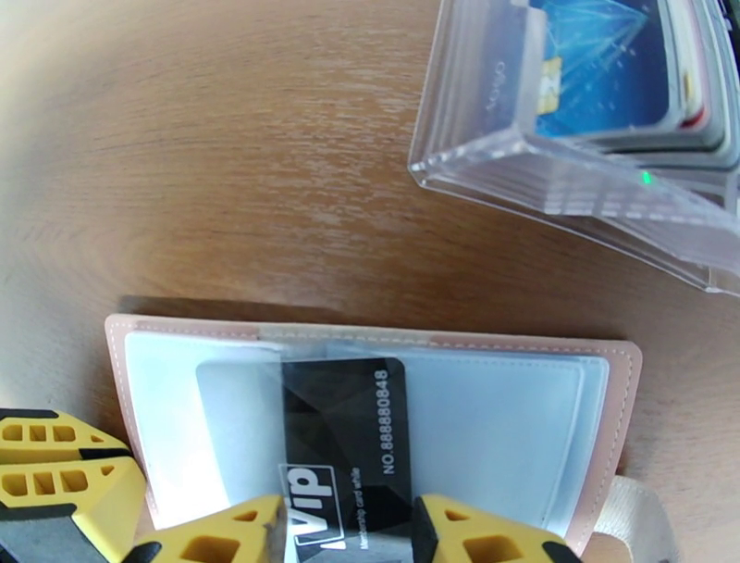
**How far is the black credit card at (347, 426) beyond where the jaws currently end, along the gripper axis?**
Around 12 millimeters to go.

